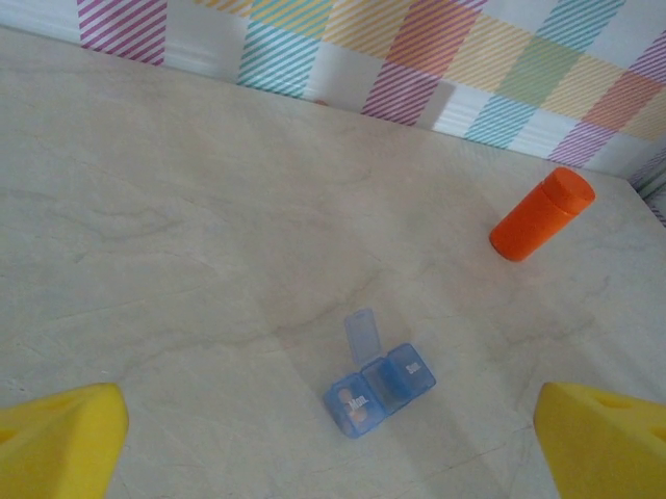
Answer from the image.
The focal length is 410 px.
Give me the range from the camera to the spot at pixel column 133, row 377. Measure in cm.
Close to 26.8 cm.
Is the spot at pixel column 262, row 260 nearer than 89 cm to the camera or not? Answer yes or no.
Yes.
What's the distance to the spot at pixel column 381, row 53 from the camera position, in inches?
20.3 in or so.
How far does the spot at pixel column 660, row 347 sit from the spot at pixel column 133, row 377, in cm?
My estimate is 57.3 cm.
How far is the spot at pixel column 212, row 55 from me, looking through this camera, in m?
The depth is 0.490 m.
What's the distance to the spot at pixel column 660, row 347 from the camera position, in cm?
Its depth is about 48.6 cm.
